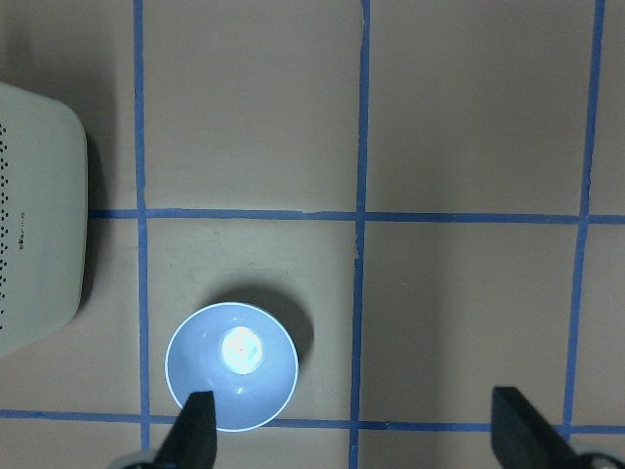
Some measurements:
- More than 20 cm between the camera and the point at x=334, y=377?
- yep
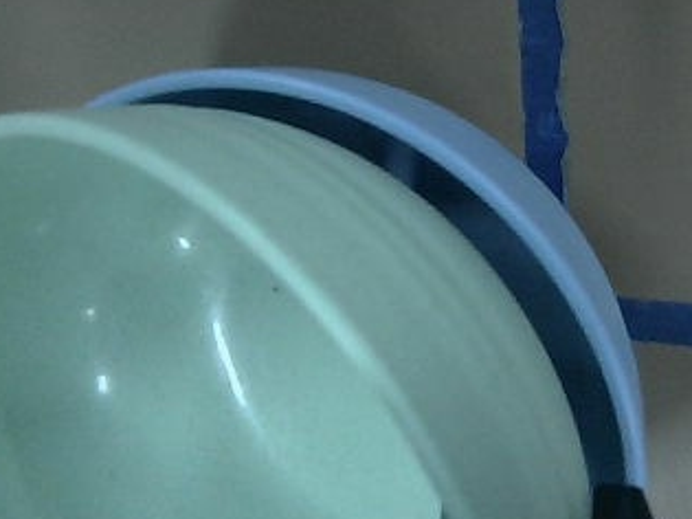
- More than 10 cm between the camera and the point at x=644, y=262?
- yep
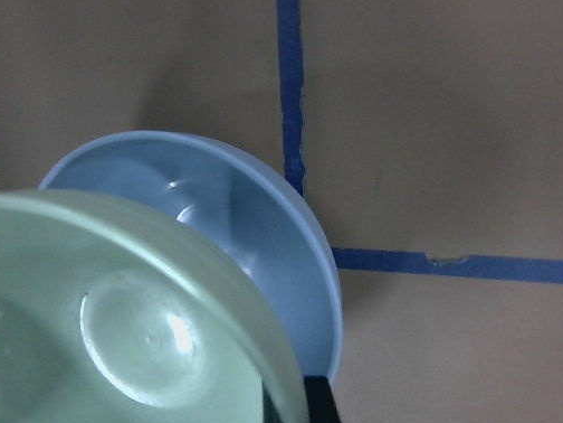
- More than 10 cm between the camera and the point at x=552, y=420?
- yep
